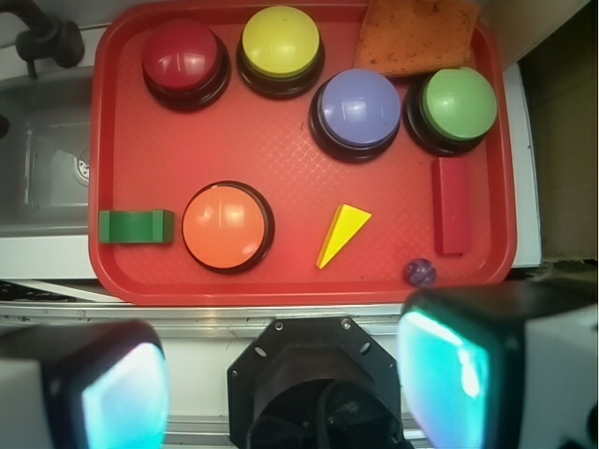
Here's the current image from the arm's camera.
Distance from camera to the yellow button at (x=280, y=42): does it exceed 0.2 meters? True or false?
True

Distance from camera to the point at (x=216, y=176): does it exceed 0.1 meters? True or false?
True

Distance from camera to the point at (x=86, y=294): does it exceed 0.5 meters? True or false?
False

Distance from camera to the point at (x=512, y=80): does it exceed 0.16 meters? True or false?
True

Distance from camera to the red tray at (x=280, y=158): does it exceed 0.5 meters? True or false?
False

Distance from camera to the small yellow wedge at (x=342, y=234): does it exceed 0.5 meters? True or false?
False

